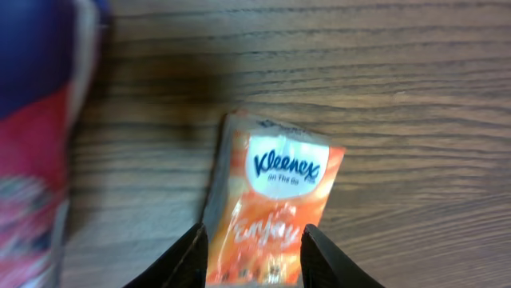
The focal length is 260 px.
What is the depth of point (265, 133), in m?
0.10
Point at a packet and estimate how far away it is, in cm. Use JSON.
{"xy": [279, 163], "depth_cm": 10.2}
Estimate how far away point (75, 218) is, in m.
0.12
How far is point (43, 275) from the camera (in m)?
0.08
